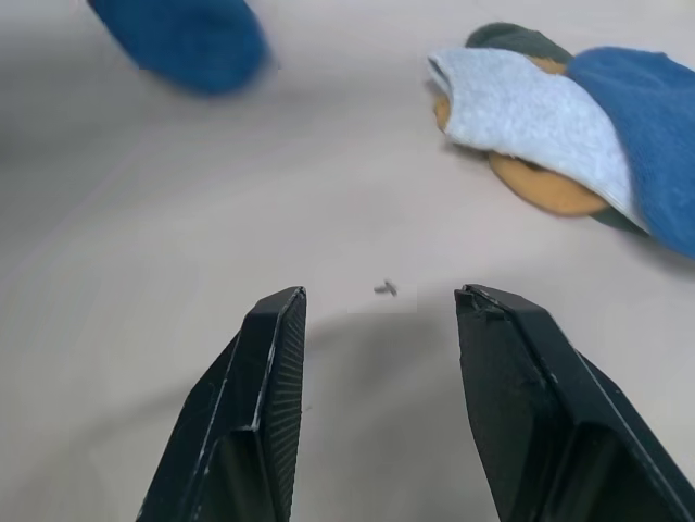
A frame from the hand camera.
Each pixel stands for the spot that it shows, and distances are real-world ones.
Question: What's the length of the vector from the point at (508, 315) to the point at (489, 169)?
Answer: From the point at (508, 315) to the point at (489, 169) it is 15.6 cm.

Question: Is the point at (155, 87) in front of the point at (604, 231), as seen from the camera? Return a boolean.
Answer: False

Question: How far away from the viewer does the point at (489, 169) sit?
Answer: Relative to the camera, the point at (489, 169) sits at a depth of 21.3 cm.

Question: Is the point at (254, 370) out past 3 cm from the camera? Return a boolean.
Answer: True

Question: Give the depth of the point at (508, 315) relative to the camera.
Answer: The point at (508, 315) is at a depth of 7.4 cm.

Question: Camera-to-point at (245, 360) range?
Answer: The camera is separated from the point at (245, 360) by 6.9 cm.

